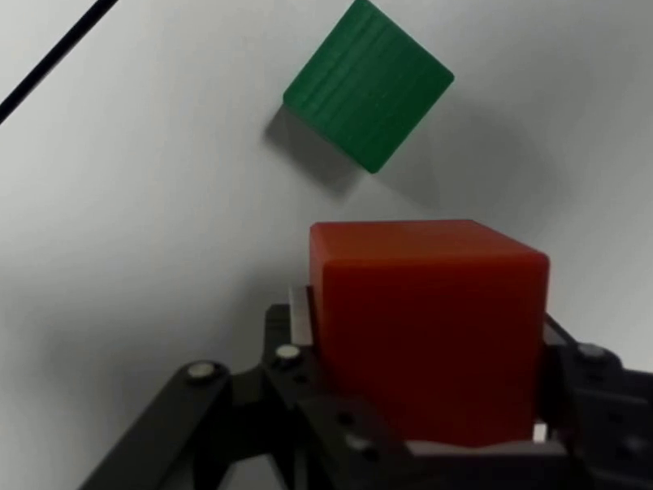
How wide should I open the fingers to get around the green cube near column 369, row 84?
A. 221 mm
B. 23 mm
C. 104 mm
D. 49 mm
D.
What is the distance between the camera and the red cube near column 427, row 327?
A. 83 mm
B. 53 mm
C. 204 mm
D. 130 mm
D.
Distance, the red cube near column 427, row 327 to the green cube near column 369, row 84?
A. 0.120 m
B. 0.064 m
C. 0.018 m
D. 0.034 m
A.
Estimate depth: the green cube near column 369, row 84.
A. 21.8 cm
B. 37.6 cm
A.
